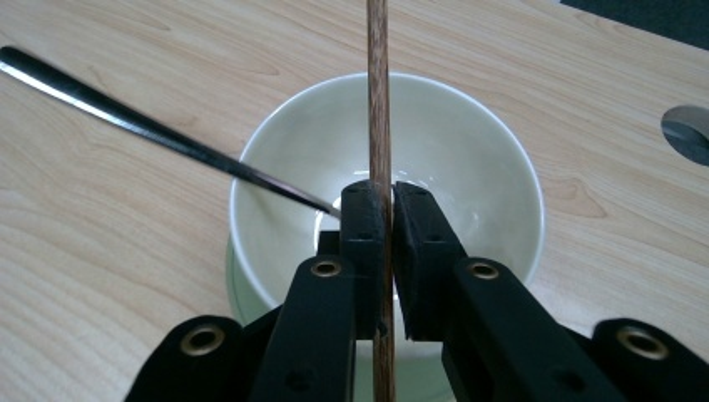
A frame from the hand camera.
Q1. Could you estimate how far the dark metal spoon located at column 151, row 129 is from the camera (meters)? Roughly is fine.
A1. From the lens, the dark metal spoon located at column 151, row 129 is about 0.12 m away.

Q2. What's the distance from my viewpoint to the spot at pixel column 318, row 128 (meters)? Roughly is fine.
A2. The spot at pixel column 318, row 128 sits 0.18 m from the camera.

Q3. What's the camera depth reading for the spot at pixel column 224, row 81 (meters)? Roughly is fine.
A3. The camera's distance to the spot at pixel column 224, row 81 comes out to 0.26 m.

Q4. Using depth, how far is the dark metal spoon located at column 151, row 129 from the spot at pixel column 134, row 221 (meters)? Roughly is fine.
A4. The Euclidean distance from the dark metal spoon located at column 151, row 129 to the spot at pixel column 134, row 221 measures 0.11 m.

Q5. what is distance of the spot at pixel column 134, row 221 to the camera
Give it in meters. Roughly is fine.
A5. Relative to the camera, the spot at pixel column 134, row 221 sits at a depth of 0.21 m.

